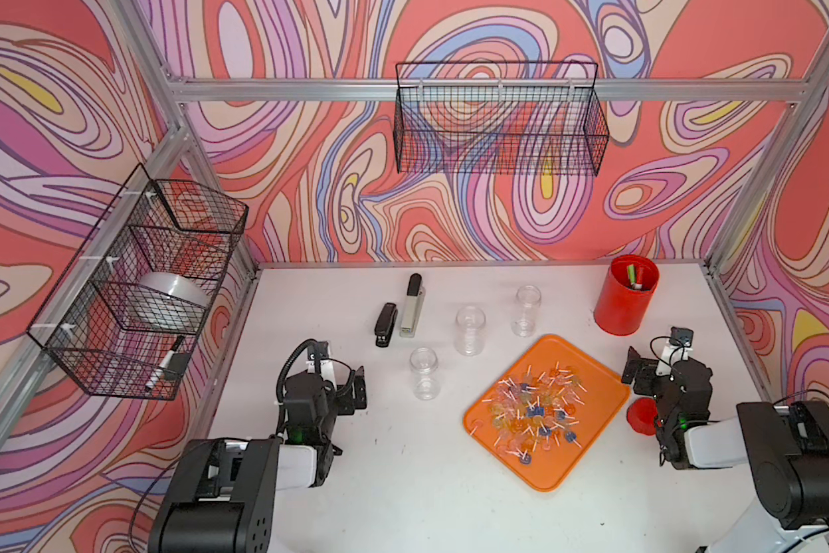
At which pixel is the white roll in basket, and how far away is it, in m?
(157, 299), 0.711 m
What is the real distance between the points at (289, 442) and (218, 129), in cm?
65.3
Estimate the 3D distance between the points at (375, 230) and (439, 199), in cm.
17.9
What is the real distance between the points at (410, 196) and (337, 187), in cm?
16.7
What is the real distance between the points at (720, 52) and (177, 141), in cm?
103.1
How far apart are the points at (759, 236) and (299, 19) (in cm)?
104.0
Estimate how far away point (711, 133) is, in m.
1.011
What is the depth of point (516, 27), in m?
0.859
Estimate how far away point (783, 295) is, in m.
1.007
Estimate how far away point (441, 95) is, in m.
0.897
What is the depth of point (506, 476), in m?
0.886
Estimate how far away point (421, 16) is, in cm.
84.2
